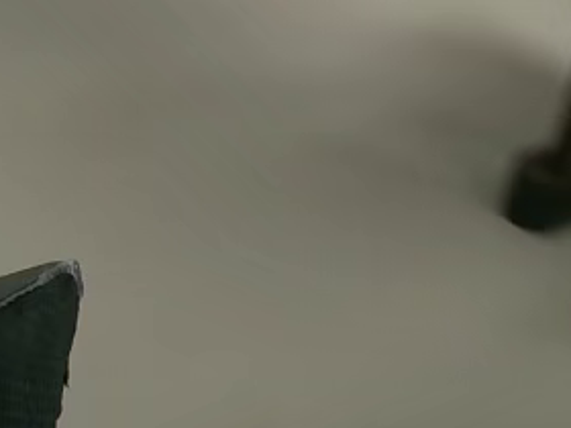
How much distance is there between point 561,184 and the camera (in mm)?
272

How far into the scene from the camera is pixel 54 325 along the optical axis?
0.308 ft

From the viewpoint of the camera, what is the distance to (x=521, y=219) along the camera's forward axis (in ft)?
0.926

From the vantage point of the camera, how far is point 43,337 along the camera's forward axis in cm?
9.0

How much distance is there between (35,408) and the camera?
0.086 metres

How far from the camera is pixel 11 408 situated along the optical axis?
3.10 inches
